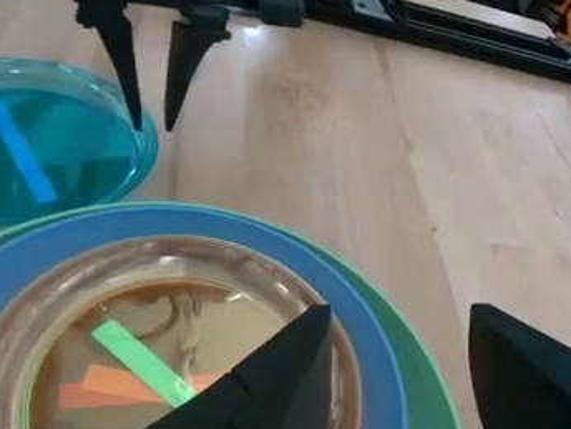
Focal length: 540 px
The spot at (5, 35) vs the spot at (319, 316): how much deeper into the scene is the first? Don't use digits.
thirty-two centimetres
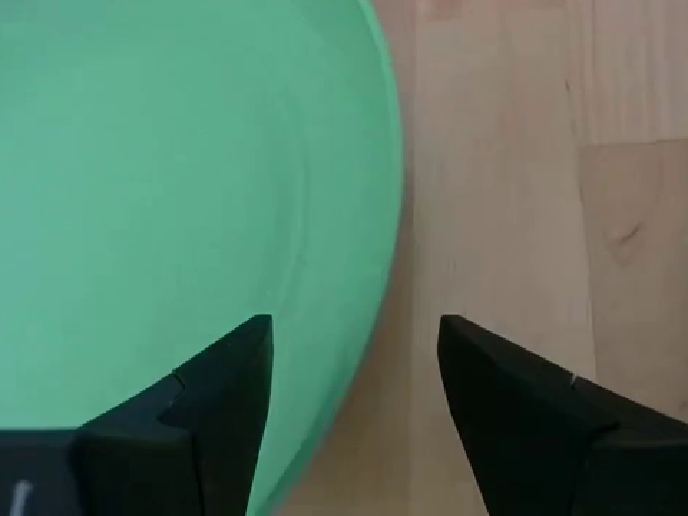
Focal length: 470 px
The spot at (184, 36) vs the spot at (294, 204): how much deeper into the scene is the first? Don't use digits.
two centimetres
